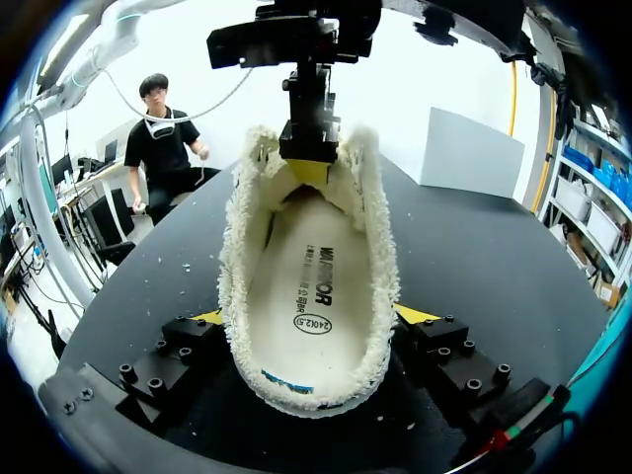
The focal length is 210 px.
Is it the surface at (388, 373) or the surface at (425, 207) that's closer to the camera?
the surface at (388, 373)
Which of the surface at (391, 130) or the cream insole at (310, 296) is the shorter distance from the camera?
the cream insole at (310, 296)
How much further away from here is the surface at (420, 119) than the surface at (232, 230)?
19.8 centimetres
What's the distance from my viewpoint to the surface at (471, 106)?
99.0 centimetres
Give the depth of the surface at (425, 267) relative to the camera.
15.9 centimetres
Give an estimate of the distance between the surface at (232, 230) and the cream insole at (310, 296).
5.1 centimetres
